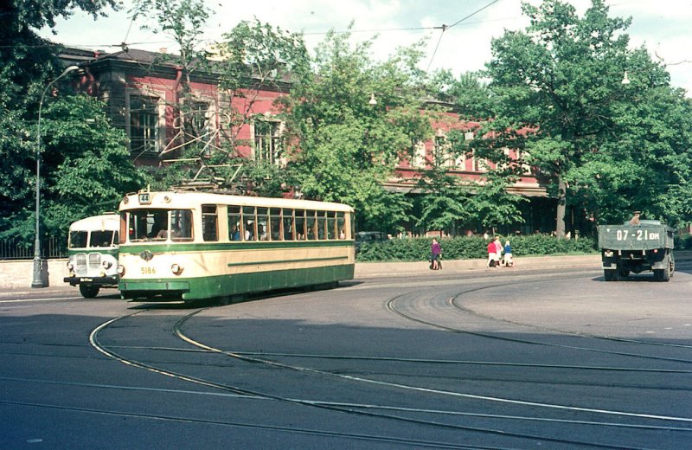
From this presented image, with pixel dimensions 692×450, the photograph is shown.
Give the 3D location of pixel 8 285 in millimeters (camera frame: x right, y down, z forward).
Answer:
(-12540, 2232, 31547)

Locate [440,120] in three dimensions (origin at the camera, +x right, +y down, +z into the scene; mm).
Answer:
(5333, -5869, 47844)

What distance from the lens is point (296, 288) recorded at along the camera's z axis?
28.1 meters

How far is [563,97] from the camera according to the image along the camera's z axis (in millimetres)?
50250

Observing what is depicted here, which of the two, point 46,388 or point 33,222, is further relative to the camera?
point 33,222

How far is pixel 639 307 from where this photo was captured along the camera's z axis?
19.6 m

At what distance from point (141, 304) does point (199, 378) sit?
1324cm

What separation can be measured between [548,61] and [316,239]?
28.7m

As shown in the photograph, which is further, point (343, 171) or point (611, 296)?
point (343, 171)

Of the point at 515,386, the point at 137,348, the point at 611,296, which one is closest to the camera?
the point at 515,386

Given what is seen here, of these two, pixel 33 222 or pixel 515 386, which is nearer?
pixel 515 386

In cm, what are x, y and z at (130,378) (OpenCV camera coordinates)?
(-252, 179, 991)

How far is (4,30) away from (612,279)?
82.5 ft

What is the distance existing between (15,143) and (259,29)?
11.5 meters

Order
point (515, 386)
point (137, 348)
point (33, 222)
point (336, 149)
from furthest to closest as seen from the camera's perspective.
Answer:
1. point (336, 149)
2. point (33, 222)
3. point (137, 348)
4. point (515, 386)

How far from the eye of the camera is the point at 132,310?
20188 millimetres

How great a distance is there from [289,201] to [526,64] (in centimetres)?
2949

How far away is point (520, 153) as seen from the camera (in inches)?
2163

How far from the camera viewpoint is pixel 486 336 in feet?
45.9

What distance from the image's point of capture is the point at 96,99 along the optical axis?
37.8 meters

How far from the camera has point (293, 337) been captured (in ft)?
46.4

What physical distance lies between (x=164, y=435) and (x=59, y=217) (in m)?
27.7

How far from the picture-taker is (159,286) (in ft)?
64.3
